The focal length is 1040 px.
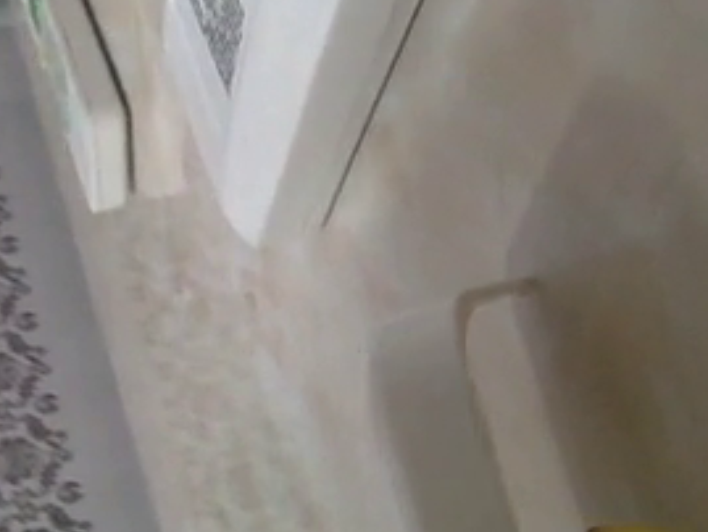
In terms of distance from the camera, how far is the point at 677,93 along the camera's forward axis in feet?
0.30

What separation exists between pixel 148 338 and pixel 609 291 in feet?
1.16

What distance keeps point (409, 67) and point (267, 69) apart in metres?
0.02

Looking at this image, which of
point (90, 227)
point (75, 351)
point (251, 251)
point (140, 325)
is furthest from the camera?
point (75, 351)

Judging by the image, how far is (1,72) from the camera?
770 millimetres

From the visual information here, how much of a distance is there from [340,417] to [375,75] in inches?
3.39

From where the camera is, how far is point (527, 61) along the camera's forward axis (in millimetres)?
111

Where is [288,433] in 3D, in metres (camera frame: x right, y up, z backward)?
(-0.016, -0.040, -0.253)

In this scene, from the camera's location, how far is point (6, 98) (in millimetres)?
761

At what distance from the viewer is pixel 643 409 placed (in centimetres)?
10.9

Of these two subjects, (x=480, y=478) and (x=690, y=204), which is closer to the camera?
(x=690, y=204)

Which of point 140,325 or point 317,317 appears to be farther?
point 140,325

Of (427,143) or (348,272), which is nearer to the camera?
(427,143)

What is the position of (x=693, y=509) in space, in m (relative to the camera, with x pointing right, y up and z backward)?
(0.033, -0.024, -0.105)

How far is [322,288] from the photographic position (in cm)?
19.8

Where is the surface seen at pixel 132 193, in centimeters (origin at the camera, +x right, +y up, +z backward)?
(-8.4, 2.8, -38.8)

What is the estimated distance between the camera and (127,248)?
431 mm

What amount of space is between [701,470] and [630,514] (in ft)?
0.06

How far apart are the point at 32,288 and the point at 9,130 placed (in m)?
0.13

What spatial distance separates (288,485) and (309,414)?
0.144ft

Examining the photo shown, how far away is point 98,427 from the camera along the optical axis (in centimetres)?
67.0

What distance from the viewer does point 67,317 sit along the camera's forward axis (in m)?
0.70

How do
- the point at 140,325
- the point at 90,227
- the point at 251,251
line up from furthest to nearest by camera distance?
the point at 90,227
the point at 140,325
the point at 251,251
